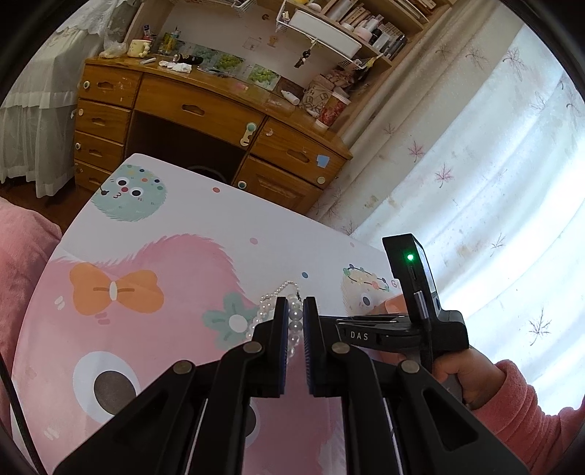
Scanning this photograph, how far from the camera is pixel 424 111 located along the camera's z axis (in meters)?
0.498

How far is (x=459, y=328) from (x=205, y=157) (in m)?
0.864

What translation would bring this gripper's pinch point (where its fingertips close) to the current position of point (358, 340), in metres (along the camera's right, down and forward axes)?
(0.056, 0.043, 0.040)

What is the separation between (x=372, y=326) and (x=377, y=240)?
466mm

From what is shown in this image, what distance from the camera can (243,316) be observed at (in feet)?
0.781

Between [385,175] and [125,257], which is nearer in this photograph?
[125,257]

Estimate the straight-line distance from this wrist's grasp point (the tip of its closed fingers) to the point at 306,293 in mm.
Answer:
184

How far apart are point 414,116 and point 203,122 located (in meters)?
0.693

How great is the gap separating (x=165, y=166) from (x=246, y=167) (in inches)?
19.47

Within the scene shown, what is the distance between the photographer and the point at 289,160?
2.547 ft

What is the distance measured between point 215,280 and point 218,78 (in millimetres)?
852

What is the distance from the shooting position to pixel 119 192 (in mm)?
239

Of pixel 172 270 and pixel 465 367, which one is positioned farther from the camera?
pixel 172 270

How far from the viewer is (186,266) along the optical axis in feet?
0.780

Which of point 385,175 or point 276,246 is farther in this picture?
point 385,175

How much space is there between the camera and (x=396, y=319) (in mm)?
181

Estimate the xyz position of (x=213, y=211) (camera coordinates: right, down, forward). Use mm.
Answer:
(-115, -54, 317)

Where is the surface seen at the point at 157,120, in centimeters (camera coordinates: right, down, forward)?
(-49.0, -46.7, 61.7)

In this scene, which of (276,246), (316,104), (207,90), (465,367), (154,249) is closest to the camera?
(465,367)

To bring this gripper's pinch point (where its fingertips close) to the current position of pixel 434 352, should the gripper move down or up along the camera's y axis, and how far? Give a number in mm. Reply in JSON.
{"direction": "down", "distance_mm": 50}

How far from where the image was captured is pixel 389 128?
0.655m

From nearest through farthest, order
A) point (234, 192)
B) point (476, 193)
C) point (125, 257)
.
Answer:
point (125, 257) < point (234, 192) < point (476, 193)

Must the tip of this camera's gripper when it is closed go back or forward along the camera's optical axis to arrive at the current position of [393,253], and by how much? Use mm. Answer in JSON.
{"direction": "forward", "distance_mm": 50}

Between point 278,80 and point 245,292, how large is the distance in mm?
1172

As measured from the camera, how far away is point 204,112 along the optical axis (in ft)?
2.018

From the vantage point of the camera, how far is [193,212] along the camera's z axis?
0.965 ft

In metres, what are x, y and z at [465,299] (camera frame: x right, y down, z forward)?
(0.418, 0.124, 0.411)
